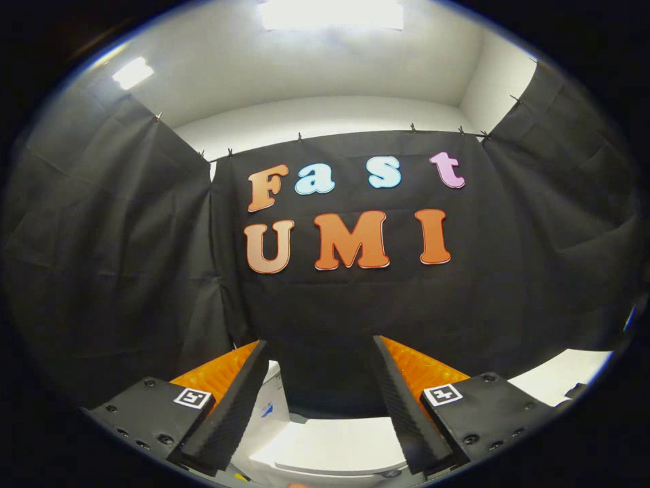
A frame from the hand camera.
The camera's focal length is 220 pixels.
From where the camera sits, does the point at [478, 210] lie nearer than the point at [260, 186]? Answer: yes
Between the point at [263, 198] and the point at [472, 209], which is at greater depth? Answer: point at [263, 198]
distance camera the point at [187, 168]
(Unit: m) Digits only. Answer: 1.145
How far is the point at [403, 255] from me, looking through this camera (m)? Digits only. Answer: 1.044
